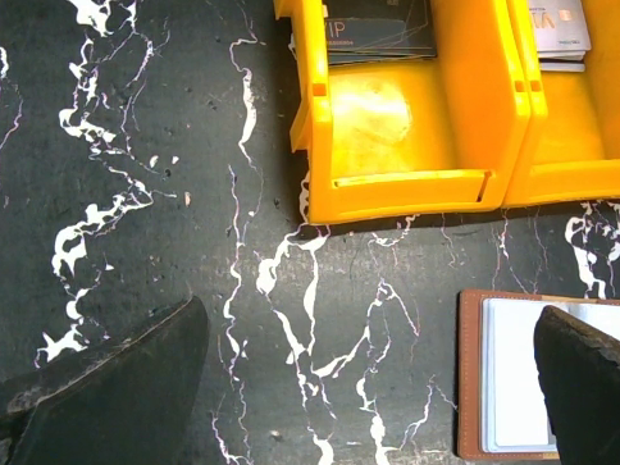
If the picture were rotated 270 degrees clockwise, would the silver card located at [555, 16] appear above or below the dark card located at [374, 16]? Answer in JSON.
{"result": "above"}
Turn this picture upside down. Is the dark card located at [374, 16] then on the right or left of the silver card located at [555, 16]? Answer in JSON.
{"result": "right"}
